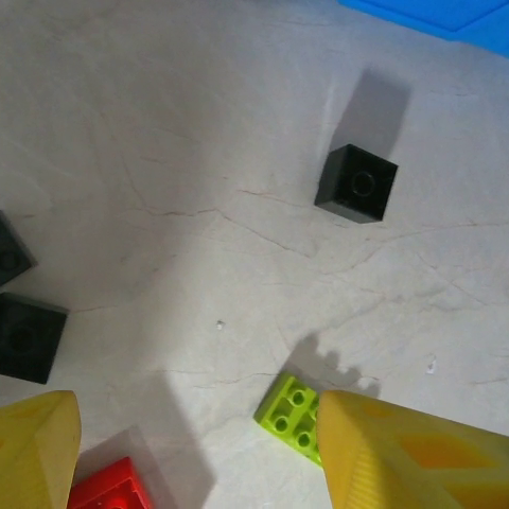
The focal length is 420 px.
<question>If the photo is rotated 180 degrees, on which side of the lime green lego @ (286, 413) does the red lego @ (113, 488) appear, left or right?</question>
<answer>right</answer>
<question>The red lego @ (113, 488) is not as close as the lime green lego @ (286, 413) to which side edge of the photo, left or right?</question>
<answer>right</answer>
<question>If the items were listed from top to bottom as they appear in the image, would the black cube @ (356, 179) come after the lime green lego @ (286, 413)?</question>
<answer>no</answer>
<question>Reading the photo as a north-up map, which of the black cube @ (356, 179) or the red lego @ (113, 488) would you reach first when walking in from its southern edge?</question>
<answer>the red lego</answer>
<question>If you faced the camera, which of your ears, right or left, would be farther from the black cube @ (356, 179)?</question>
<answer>right</answer>
